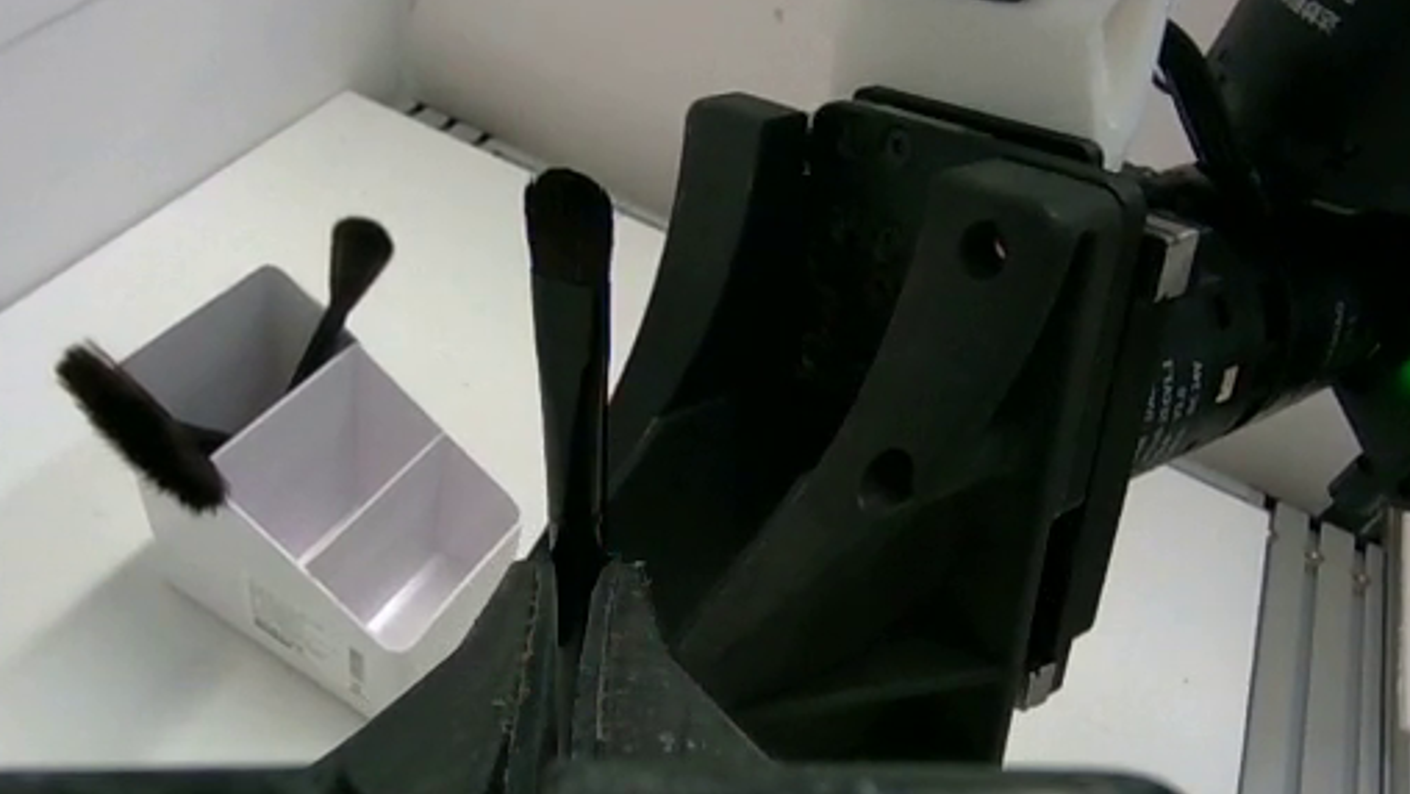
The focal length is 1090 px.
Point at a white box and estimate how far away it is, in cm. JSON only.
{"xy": [356, 553], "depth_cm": 46.2}
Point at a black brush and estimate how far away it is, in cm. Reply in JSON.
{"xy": [170, 456], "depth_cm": 38.2}
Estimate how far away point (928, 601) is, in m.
0.181
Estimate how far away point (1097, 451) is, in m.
0.166
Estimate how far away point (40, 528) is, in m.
0.518
